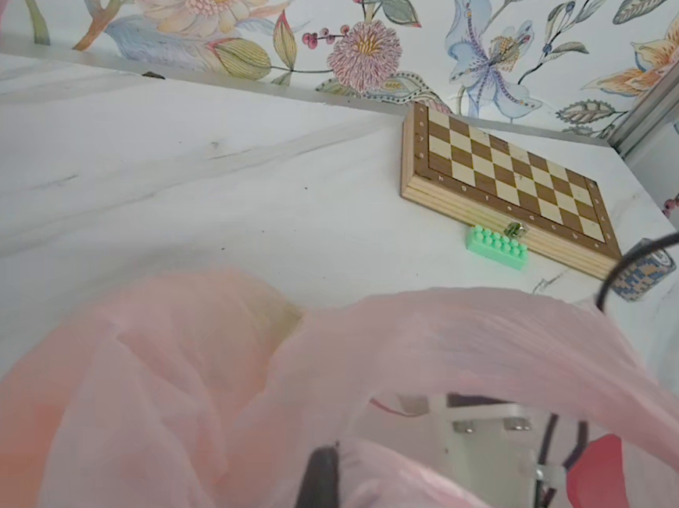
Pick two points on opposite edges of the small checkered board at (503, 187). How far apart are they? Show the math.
Physical span ≈ 24.8 cm
Opposite edges: (403, 146), (614, 234)
Span in pixels = √((614 - 403)² + (234 - 146)²) = 229 px
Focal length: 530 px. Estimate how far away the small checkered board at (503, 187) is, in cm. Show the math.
Distance = focal length × physical span / span in pixels = 530 × 24.8 / 229 = 57.4 cm
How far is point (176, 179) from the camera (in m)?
0.417
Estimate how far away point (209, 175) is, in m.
0.434
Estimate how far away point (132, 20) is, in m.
0.499
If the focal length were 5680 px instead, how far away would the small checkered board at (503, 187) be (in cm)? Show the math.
Distance = focal length × physical span / span in pixels = 5680 × 24.8 / 229 = 615.1 cm
